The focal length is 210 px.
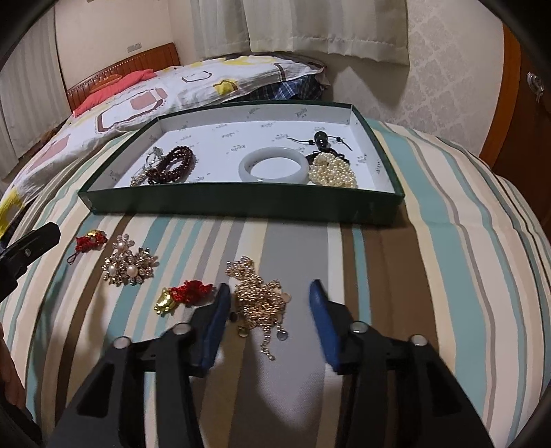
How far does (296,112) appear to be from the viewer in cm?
27.6

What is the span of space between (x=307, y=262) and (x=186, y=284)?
0.260ft

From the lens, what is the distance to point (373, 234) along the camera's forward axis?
0.149 m

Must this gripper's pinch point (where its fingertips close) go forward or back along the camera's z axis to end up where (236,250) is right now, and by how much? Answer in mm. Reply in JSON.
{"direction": "forward", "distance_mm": 21}

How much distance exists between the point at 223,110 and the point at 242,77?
1.567 feet

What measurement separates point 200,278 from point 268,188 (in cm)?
7.7

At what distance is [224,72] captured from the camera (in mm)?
618

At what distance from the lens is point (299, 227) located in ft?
0.523

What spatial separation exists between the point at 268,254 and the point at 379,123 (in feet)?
1.259

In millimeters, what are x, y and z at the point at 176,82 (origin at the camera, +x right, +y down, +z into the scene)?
(-349, -587, 586)

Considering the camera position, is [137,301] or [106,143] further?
[106,143]

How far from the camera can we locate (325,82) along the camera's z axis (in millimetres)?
730

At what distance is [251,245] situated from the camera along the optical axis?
5.99 inches

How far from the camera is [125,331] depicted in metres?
0.112

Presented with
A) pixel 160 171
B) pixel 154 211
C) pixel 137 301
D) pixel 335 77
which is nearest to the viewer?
pixel 137 301

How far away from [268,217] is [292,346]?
0.098m

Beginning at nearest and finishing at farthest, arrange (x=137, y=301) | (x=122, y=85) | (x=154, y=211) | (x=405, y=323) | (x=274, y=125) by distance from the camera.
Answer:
1. (x=405, y=323)
2. (x=137, y=301)
3. (x=154, y=211)
4. (x=274, y=125)
5. (x=122, y=85)

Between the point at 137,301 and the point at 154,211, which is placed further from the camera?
the point at 154,211

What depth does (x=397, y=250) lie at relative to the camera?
13.9cm

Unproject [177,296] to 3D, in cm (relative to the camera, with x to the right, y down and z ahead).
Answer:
(-5.8, 3.8, 12.1)

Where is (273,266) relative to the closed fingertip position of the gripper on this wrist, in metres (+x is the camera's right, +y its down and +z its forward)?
(0.003, -0.017, 0.011)

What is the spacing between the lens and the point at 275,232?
158 millimetres

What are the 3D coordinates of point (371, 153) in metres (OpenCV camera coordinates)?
(0.110, -0.089, 0.195)

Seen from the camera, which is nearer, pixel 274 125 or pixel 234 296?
pixel 234 296

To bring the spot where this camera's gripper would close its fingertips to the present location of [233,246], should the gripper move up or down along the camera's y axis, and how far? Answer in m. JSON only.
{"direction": "up", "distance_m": 0.029}

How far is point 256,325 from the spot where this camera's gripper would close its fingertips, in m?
0.023

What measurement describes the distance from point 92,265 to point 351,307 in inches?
8.77
